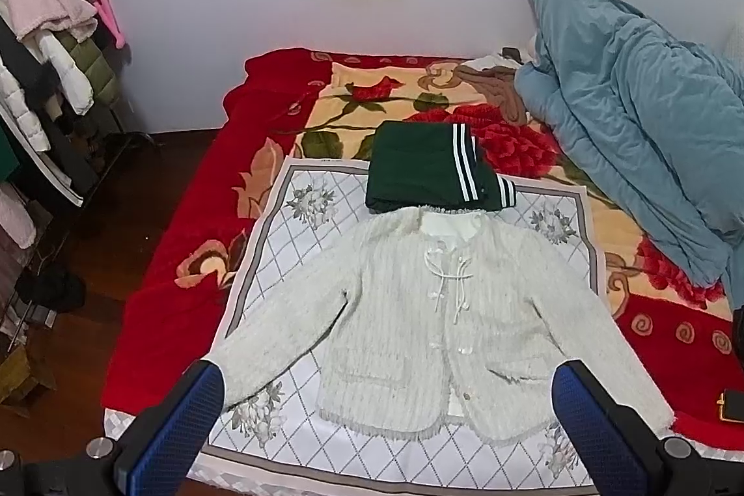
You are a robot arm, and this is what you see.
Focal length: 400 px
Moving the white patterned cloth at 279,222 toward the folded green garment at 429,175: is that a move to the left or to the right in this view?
right
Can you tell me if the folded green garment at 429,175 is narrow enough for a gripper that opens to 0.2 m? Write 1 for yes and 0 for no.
0
